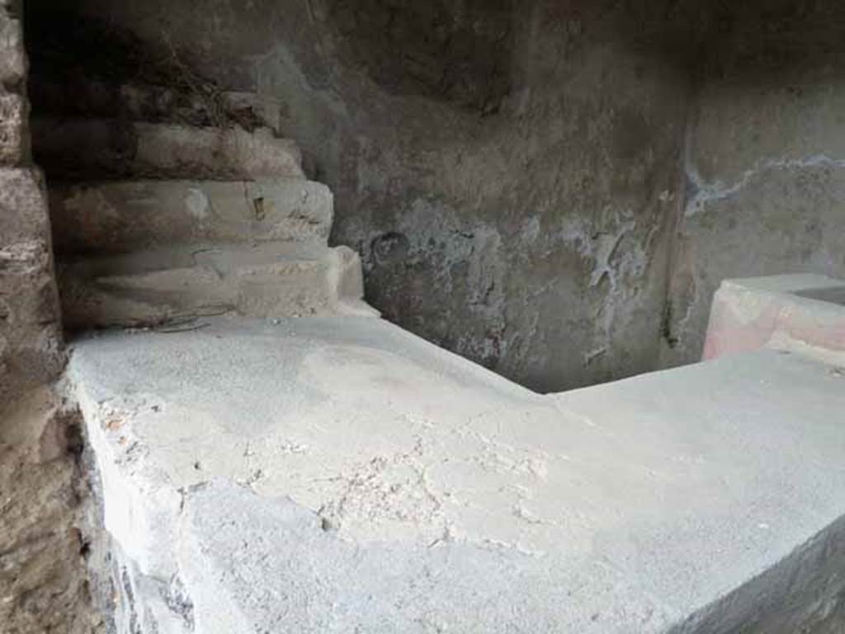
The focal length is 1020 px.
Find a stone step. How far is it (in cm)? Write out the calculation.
Position in the image: (210, 286)
Edges: (61, 293), (362, 281)
Apparent span = √((362 − 61)² + (293 − 281)²) = 301 px
True span ≈ 55.0 cm
Distance from the camera = focal length × true span ÷ apparent span = 1020 × 55.0 ÷ 301 = 186.4 cm
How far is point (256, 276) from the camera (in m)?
1.881
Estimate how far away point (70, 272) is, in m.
1.766
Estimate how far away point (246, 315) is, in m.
1.882
